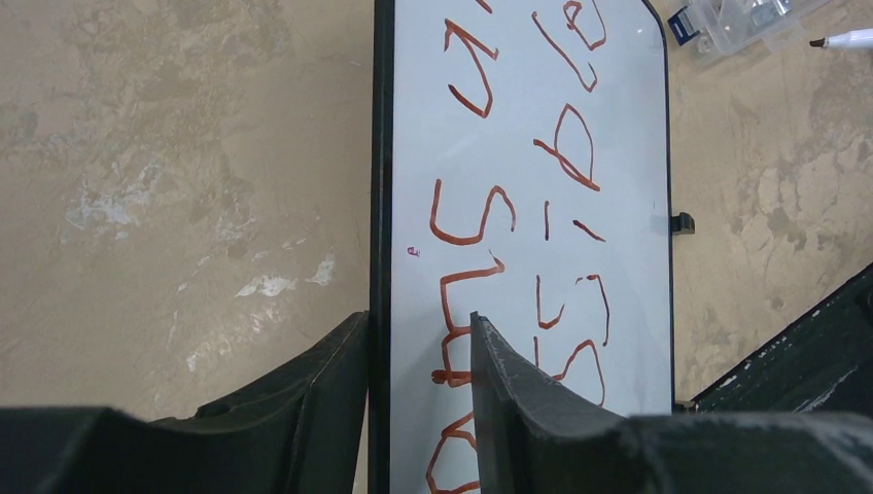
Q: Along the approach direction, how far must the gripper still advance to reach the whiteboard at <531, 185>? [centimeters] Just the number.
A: 8.0
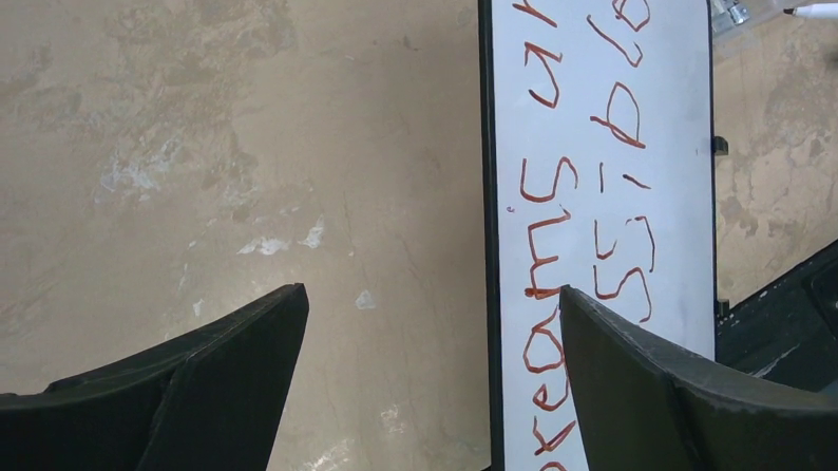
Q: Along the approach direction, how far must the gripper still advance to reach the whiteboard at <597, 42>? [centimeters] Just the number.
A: 18.8
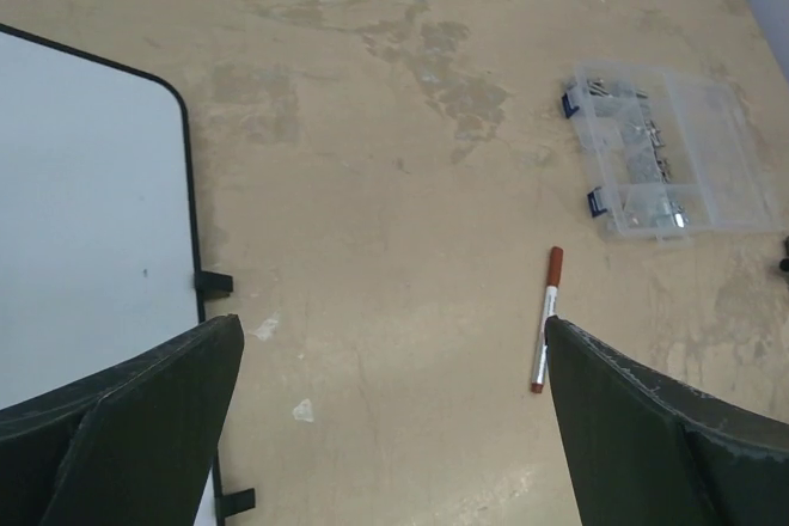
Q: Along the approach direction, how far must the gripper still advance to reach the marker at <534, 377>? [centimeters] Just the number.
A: 13.6
